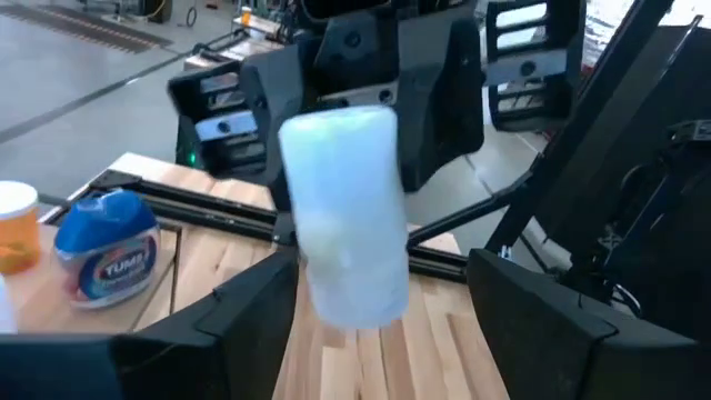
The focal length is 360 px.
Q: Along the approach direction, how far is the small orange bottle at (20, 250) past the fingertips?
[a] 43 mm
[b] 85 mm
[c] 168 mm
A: c
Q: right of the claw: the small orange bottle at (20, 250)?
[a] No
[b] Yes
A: a
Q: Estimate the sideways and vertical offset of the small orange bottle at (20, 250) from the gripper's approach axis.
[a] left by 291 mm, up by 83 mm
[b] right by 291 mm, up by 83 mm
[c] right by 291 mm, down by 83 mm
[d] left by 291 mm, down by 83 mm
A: d
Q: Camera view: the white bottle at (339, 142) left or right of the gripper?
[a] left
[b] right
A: a
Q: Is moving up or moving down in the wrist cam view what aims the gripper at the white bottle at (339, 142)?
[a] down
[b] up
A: b
